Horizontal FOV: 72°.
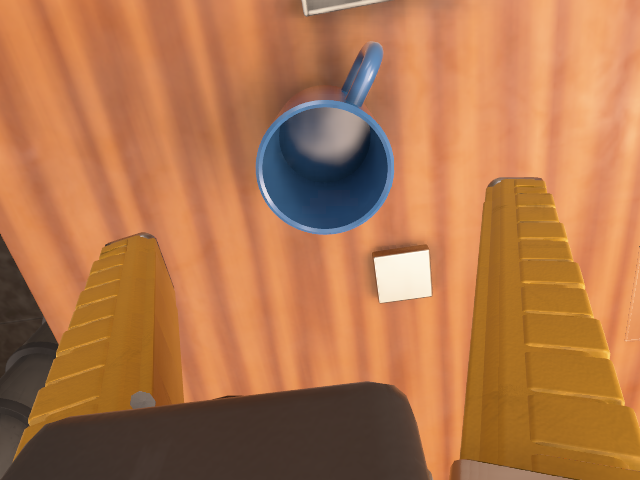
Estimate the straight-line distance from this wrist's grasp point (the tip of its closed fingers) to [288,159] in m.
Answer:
0.199

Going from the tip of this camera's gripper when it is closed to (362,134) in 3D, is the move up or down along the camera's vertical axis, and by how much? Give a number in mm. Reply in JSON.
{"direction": "up", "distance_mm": 82}

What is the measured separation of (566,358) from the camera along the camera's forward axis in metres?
0.074

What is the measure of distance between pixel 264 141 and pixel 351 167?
115 mm

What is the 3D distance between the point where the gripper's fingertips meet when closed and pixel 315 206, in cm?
14.9

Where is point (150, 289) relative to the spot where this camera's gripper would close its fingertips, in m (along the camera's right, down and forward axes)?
(-0.049, 0.015, -0.042)

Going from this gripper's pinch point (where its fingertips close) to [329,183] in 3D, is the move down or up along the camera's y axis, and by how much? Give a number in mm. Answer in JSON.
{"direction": "up", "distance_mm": 46}

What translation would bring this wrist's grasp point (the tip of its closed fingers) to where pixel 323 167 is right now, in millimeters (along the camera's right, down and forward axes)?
(2, -58, 189)

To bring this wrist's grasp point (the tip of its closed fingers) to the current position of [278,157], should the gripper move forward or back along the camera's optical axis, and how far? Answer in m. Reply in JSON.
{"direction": "forward", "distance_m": 0.165}

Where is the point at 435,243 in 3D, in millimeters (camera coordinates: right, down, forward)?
(103, 3, 393)

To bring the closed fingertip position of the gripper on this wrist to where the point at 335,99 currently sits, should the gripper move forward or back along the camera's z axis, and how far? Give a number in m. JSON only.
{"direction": "forward", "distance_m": 0.086}

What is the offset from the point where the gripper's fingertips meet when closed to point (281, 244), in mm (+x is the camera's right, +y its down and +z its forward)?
(-35, 4, 226)

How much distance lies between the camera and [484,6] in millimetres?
312

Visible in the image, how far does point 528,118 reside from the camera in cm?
34.6

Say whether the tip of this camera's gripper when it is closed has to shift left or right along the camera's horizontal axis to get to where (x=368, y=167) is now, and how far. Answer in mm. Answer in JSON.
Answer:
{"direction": "right", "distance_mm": 36}

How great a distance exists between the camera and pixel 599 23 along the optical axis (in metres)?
0.316

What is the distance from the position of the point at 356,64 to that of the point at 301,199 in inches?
3.94

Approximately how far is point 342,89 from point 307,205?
87 millimetres

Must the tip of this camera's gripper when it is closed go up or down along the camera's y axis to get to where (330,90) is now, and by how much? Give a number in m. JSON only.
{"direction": "up", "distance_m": 0.100}

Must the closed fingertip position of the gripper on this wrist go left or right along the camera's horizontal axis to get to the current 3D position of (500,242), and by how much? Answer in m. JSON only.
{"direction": "right", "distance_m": 0.046}
